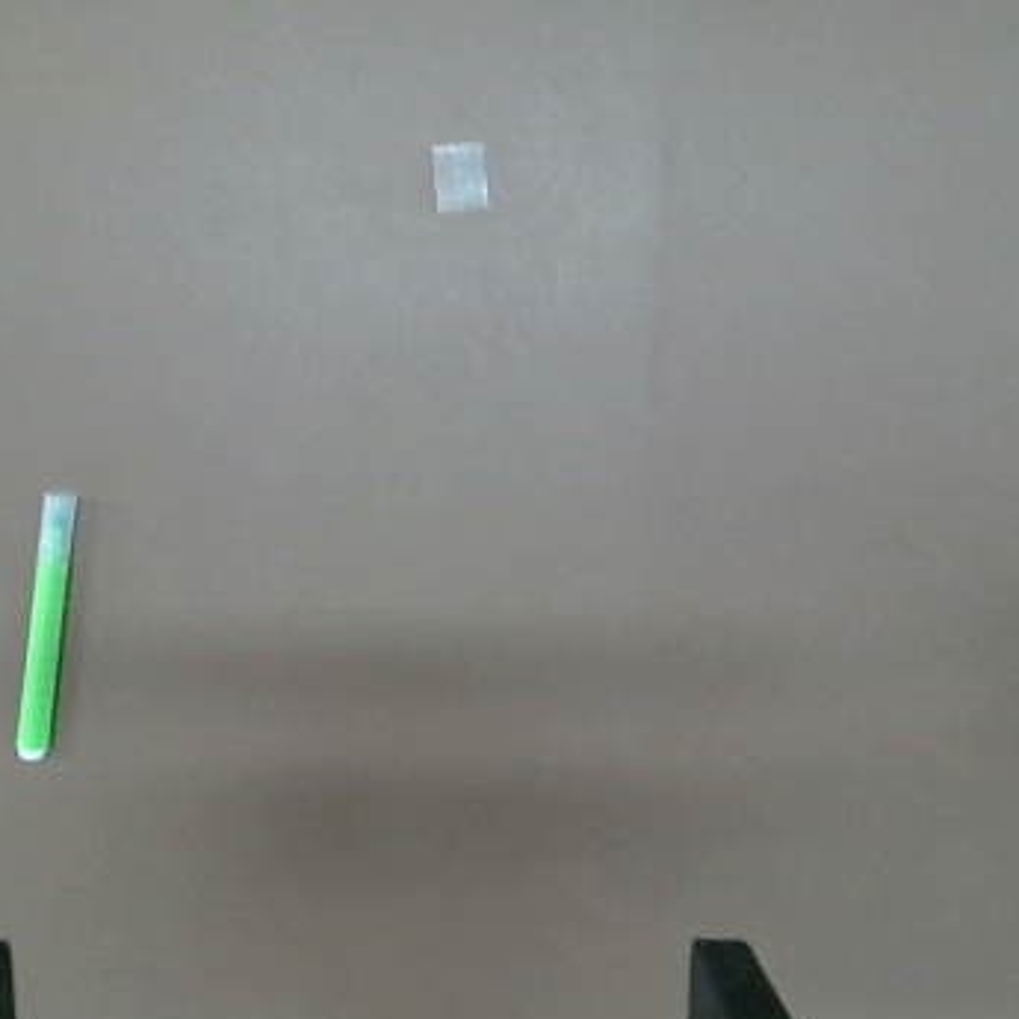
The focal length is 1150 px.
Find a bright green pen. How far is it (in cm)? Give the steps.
Location: (57, 506)
Edge pixels: (31, 761), (61, 494)
Apparent size = sqrt((61 - 31)**2 + (761 - 494)**2) = 269 px
True size ~ 13.5 cm
Distance = focal length * true size / apparent size = 1150 * 13.5 / 269 = 57.7 cm
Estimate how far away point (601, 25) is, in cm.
51.5
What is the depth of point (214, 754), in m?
0.571
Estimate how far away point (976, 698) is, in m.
0.556
